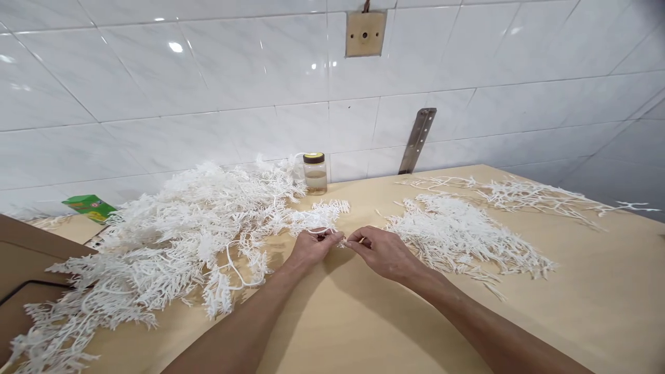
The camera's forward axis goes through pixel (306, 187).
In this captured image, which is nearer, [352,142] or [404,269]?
[404,269]

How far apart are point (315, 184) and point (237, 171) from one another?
252 mm

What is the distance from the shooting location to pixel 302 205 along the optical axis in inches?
20.76

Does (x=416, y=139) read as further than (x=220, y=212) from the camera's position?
Yes

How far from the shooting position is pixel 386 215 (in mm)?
456

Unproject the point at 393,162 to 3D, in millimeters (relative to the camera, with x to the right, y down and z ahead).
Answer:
(331, -128, 626)

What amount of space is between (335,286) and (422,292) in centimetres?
14.7

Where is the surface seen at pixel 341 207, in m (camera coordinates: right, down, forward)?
(0.103, 0.078, 0.497)

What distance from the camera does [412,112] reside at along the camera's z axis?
0.501m

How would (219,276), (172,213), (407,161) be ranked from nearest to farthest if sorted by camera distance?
(219,276) < (172,213) < (407,161)

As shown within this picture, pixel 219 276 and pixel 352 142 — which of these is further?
pixel 352 142

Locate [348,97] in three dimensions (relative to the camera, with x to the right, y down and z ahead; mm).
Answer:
(116, -329, 453)

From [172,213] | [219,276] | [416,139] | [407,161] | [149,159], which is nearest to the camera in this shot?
[219,276]

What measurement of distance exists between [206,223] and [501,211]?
76.0 cm

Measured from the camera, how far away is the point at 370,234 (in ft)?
0.962

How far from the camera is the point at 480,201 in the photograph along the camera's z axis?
0.488m

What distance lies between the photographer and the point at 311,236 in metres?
0.336

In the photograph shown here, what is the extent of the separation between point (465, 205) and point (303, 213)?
17.65 inches

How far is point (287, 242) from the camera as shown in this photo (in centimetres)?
40.9

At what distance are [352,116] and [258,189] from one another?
39.7 cm

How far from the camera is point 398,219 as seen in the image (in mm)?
435

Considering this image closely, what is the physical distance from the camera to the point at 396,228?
40.1cm

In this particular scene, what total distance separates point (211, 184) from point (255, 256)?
0.234m
